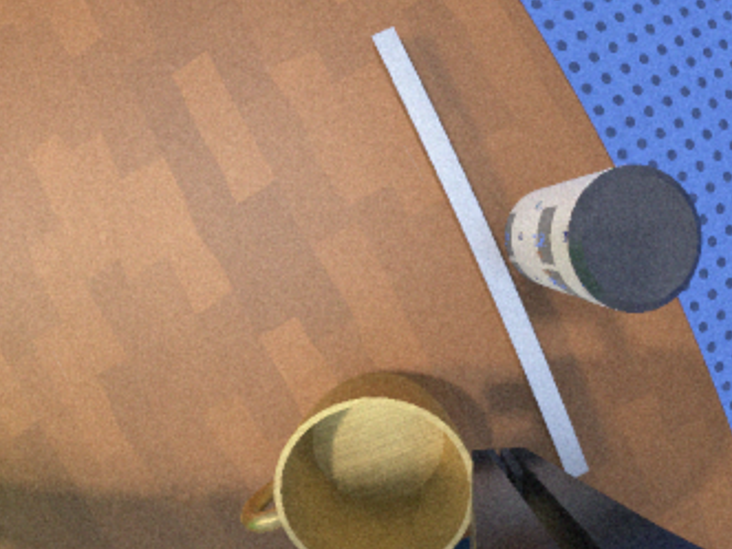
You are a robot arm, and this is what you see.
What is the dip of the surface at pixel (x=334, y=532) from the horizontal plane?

About 86 deg.

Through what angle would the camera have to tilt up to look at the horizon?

About 86 deg.

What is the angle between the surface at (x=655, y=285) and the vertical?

About 89 deg.

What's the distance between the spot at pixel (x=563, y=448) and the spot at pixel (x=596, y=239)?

About 6.3 inches.

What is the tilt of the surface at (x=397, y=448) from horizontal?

About 0 deg.

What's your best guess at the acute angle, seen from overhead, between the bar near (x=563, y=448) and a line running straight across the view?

About 65 deg.

